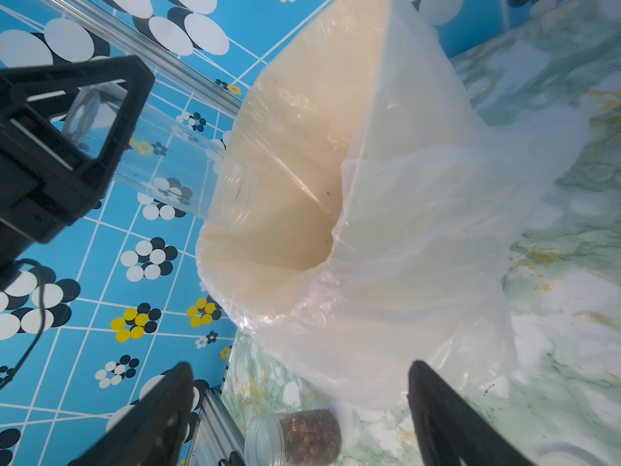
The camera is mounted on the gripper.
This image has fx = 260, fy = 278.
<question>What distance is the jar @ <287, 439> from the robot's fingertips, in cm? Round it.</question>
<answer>30 centimetres</answer>
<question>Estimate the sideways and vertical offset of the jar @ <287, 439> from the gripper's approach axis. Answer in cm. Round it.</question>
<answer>left by 1 centimetre, then down by 28 centimetres</answer>
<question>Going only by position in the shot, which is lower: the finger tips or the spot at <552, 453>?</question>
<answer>the spot at <552, 453></answer>
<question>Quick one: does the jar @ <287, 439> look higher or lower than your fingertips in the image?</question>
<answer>lower</answer>
